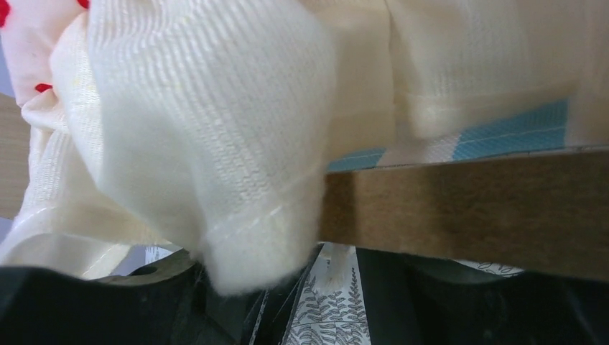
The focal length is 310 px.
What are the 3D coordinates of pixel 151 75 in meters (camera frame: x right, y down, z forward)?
(-0.028, -0.018, 0.056)

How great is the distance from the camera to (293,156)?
0.06 m

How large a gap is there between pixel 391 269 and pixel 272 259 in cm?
3.5

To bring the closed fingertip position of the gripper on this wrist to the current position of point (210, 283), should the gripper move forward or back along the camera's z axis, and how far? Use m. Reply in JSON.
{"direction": "back", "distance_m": 0.075}

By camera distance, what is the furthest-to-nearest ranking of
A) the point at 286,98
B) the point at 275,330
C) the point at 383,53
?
the point at 275,330 > the point at 383,53 > the point at 286,98

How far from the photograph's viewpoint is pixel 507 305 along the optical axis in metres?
0.04

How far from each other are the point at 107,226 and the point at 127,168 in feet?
0.11

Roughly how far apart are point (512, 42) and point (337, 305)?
0.18 m

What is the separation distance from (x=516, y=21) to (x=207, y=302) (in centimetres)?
10.0

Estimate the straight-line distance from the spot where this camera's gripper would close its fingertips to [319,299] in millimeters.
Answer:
101

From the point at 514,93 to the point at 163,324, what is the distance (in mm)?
97

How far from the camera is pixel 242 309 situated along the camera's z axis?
0.11m

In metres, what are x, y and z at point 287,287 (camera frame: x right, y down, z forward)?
(-0.012, 0.064, 0.179)

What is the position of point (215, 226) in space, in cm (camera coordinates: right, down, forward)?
(-1.9, 1.1, 6.5)

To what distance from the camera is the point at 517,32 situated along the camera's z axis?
7.3 centimetres

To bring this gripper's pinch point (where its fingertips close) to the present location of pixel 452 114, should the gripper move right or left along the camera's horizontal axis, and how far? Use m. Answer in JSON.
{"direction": "right", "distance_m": 0.041}

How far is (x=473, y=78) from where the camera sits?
79 mm

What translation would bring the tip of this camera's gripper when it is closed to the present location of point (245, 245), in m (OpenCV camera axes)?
(-0.012, -0.004, -0.084)

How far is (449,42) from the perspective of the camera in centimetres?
7.7

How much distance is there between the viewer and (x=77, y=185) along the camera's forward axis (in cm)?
8.3

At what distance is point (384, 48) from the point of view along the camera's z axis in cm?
8.2

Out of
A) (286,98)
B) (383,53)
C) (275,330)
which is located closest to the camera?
(286,98)

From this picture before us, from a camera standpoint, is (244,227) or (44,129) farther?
(44,129)

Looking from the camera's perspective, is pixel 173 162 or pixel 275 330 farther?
pixel 275 330

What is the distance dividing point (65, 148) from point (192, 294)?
0.185 feet

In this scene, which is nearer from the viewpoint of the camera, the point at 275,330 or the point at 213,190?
the point at 213,190

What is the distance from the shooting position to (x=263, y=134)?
0.06 metres
